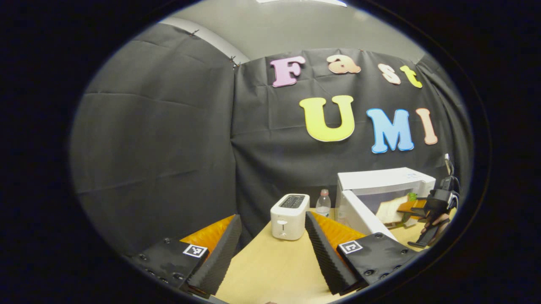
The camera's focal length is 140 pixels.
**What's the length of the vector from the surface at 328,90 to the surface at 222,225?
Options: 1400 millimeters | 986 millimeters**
986 millimeters

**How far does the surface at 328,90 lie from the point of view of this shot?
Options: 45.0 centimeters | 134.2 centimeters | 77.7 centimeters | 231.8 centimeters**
77.7 centimeters

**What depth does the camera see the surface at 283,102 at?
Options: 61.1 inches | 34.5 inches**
34.5 inches

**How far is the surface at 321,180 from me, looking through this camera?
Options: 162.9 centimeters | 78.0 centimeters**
78.0 centimeters

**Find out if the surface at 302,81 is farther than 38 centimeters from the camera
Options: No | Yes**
Yes

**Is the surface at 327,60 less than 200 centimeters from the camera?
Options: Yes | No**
Yes

